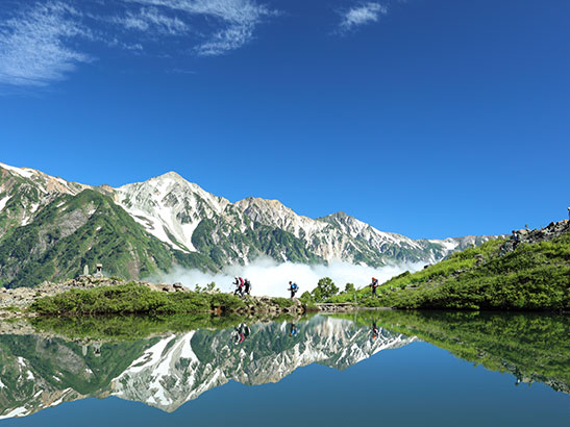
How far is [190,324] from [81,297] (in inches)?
547

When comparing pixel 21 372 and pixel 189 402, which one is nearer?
pixel 189 402

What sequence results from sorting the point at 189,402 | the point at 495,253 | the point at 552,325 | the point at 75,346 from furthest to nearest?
the point at 495,253 → the point at 552,325 → the point at 75,346 → the point at 189,402

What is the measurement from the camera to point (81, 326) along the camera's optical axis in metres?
30.6

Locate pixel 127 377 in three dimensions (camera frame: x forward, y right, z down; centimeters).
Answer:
(1497, -515, 539)

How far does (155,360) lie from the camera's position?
1761cm

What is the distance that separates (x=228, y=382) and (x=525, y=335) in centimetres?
1580

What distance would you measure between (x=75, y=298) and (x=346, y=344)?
91.6ft

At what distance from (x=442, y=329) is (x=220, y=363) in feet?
49.4

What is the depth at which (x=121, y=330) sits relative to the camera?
27725mm

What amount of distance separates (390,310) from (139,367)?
3223 centimetres

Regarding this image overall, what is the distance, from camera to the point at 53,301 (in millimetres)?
39306

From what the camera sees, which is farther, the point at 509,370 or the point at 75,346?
the point at 75,346

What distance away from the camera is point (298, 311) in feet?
141

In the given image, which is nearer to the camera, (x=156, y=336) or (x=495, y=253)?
(x=156, y=336)

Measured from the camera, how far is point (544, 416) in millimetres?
9604

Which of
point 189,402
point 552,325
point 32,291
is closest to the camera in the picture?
point 189,402

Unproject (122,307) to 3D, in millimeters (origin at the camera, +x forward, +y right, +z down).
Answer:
(40129, -14260, 8300)

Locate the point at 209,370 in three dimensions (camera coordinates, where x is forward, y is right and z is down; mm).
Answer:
(15895, -2623, 5513)

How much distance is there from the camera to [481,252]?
211 ft

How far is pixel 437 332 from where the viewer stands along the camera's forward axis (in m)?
24.9

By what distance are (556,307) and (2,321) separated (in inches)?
1727

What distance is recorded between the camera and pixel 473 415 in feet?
32.6
